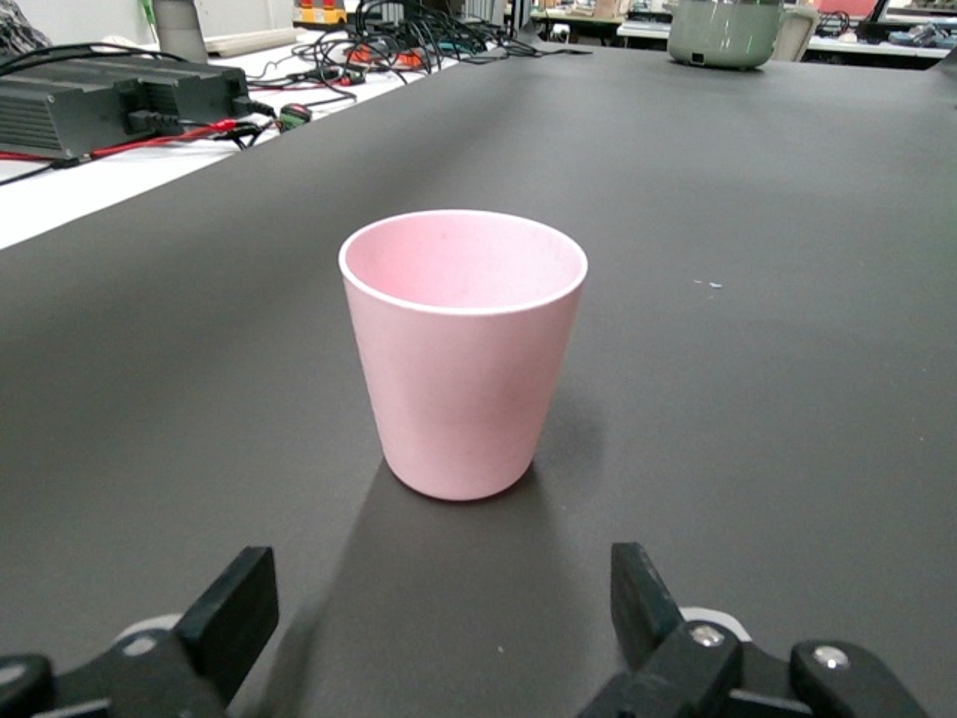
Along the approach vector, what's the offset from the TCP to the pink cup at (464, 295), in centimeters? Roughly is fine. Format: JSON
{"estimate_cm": 6}
